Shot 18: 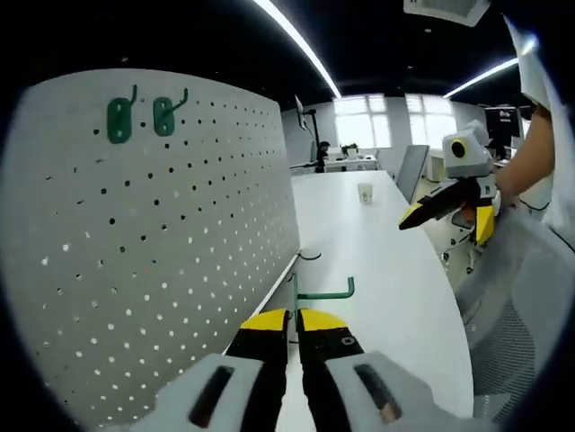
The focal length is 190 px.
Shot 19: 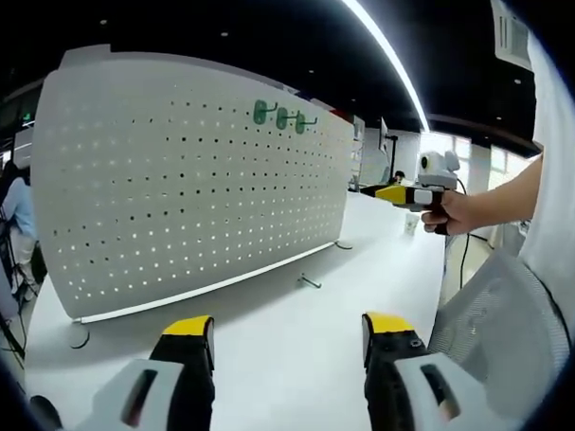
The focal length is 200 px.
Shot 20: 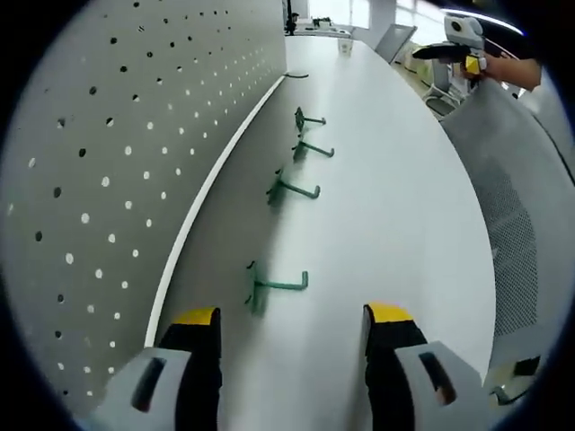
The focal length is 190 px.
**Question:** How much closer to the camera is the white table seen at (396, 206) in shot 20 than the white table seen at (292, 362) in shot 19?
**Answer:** 3.4 centimeters

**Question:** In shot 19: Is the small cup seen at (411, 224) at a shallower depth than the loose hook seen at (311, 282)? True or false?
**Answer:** False

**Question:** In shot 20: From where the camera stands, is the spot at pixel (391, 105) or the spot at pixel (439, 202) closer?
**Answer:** The spot at pixel (439, 202)

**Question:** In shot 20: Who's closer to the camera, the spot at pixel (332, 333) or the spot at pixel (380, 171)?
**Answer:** The spot at pixel (332, 333)

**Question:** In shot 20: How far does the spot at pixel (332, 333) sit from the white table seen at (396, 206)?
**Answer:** Roughly 13.3 centimeters

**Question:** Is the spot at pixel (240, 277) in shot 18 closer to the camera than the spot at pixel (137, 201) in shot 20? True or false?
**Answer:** False

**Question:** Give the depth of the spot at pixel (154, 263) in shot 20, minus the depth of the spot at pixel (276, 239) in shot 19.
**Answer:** -29.7 centimeters

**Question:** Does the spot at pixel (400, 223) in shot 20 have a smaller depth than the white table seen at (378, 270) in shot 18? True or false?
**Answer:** True

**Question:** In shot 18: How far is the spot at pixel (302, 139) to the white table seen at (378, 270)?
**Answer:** Roughly 537.7 centimeters

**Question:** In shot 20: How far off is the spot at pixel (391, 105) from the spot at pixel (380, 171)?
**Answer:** Roughly 21.6 centimeters

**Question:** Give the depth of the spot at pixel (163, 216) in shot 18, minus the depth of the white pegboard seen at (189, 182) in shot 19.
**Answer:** -10.7 centimeters

